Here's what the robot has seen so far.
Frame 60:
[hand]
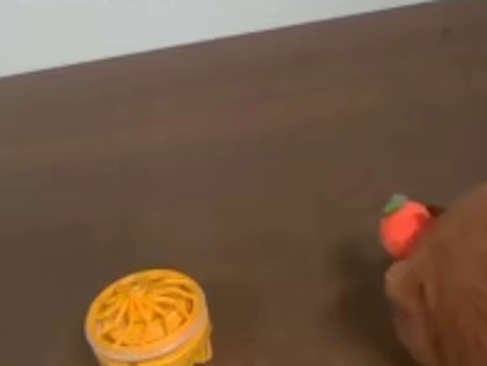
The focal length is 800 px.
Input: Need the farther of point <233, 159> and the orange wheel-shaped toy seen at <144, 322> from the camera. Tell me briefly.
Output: Point <233, 159> sits farther back.
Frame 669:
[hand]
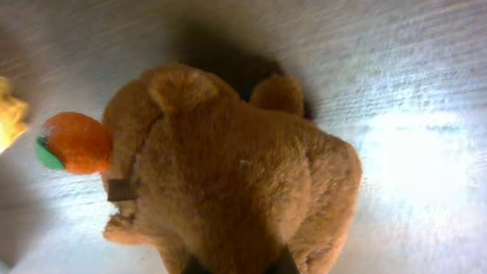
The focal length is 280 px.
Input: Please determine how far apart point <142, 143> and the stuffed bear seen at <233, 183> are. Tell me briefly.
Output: Best guess: 1.2 inches.
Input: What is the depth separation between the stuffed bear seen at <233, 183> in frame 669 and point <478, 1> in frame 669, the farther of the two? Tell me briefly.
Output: Around 1.8 inches deeper.
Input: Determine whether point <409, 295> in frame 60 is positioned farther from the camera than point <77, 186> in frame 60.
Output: No
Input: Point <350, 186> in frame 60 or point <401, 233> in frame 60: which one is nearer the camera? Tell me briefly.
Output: The closer one is point <401, 233> in frame 60.
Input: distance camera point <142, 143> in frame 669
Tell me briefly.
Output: Point <142, 143> in frame 669 sits about 3.2 inches away.
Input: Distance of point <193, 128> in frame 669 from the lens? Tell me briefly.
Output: Roughly 3.0 inches from the viewpoint.
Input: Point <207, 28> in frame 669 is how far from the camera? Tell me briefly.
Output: Roughly 4.9 inches from the viewpoint.
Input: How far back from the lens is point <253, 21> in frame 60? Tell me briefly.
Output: 24.3 inches from the camera.
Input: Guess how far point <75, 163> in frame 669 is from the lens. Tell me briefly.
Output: Point <75, 163> in frame 669 sits about 3.2 inches away.
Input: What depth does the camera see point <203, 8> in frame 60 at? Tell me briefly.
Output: Depth: 24.0 inches.
